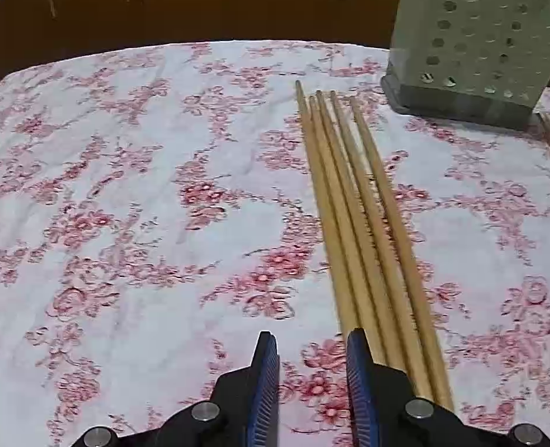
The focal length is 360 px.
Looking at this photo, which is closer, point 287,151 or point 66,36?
point 287,151

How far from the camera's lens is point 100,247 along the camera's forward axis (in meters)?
0.17

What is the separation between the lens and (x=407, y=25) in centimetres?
21.5

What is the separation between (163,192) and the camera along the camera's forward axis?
19.2cm

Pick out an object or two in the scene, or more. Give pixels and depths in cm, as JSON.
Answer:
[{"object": "table", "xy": [78, 221], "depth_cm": 17.9}]

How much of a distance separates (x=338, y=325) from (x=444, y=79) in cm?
19.7

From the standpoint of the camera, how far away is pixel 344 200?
18.6cm

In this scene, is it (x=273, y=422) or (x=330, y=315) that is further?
(x=330, y=315)

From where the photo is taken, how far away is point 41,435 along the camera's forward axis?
0.343ft

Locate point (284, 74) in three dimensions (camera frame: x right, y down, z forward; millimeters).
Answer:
(6, -125, 287)

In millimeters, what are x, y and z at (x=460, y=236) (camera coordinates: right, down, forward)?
(96, 6, 171)

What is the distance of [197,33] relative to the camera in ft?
4.21

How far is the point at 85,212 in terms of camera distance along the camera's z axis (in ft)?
0.60

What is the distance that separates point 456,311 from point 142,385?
13.6 centimetres

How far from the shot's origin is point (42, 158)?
0.722ft

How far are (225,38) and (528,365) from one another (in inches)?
57.51

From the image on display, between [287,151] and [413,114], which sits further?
[413,114]

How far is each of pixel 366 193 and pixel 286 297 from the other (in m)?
0.07
